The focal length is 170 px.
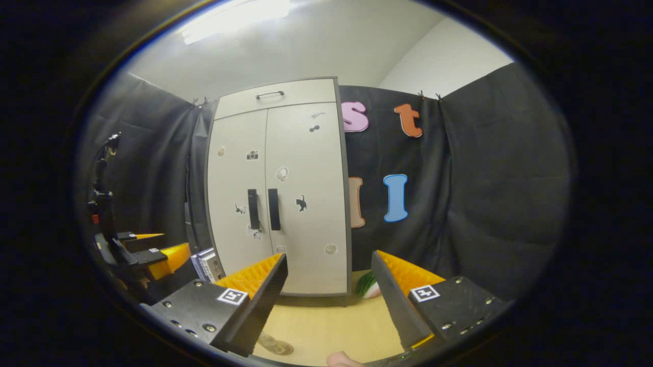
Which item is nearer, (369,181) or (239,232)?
(239,232)

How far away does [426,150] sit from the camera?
914 millimetres

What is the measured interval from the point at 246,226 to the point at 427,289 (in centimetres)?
57.4

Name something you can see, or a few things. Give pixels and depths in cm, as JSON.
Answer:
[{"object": "cabinet", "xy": [278, 188], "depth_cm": 51.0}]

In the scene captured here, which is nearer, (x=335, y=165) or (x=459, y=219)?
(x=335, y=165)

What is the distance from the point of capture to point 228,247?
50.5 centimetres

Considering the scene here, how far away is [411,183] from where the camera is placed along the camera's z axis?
0.898 meters

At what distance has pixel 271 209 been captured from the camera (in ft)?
1.635

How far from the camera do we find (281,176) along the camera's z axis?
0.511m

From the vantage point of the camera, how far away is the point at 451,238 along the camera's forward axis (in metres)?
0.826

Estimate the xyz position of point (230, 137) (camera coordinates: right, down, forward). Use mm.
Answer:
(-363, -212, 512)

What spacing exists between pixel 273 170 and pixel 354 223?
56.7cm

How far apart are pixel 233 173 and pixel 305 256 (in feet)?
1.363

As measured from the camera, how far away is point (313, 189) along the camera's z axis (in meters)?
0.509

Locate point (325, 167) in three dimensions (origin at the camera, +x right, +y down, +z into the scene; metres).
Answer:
(-0.004, -0.069, 0.510)

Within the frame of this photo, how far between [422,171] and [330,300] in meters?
0.994

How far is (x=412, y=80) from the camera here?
4.467 feet
